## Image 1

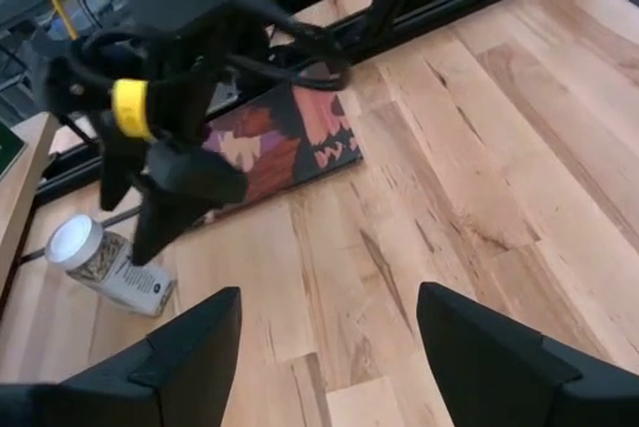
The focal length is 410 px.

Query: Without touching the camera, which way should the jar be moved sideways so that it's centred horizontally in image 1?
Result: right
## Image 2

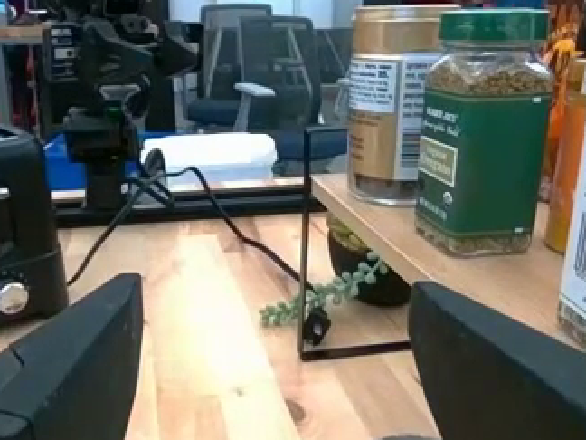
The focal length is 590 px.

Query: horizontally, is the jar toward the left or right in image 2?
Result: right
